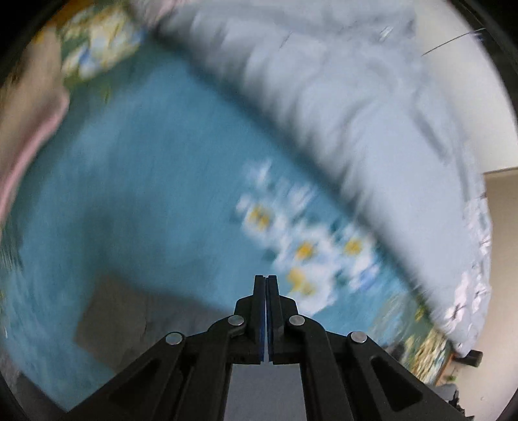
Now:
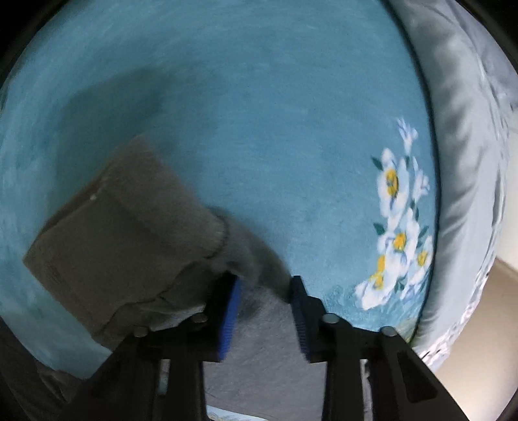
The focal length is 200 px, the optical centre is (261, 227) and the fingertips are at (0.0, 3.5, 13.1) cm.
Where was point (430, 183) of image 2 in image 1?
[313, 185]
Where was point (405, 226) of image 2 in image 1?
[301, 238]
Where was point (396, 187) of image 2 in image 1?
[268, 216]
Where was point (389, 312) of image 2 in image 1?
[351, 306]
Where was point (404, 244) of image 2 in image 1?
[312, 249]
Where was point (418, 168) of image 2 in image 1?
[290, 184]
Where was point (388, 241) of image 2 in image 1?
[287, 260]
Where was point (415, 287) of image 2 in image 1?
[368, 272]
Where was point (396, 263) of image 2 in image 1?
[317, 268]
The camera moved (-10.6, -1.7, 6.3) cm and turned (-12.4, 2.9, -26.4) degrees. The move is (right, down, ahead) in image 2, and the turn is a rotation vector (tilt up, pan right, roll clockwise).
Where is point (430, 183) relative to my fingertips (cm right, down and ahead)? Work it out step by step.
Same point in image 1: (313, 185)
Lens distortion: too large to triangulate
Depth by eye ~ 15.6 cm
Right of the camera ~ 18.4 cm
Down from the camera ~ -4.8 cm
Offset = (right, down, depth) - fingertips = (18.4, -4.8, 15.6) - (0.0, 3.5, 13.1) = (18.4, -8.3, 2.5) cm
Between the fingers? no
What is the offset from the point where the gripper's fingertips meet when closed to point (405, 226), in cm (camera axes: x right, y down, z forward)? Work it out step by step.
Same point in image 1: (301, 238)
Lens distortion: too large to triangulate
Depth by eye ~ 16.0 cm
Right of the camera ~ 14.2 cm
Down from the camera ~ -0.1 cm
Offset = (right, down, depth) - fingertips = (14.2, -0.1, 16.0) - (0.0, 3.5, 13.1) = (14.2, -3.6, 2.9) cm
Between the fingers? no
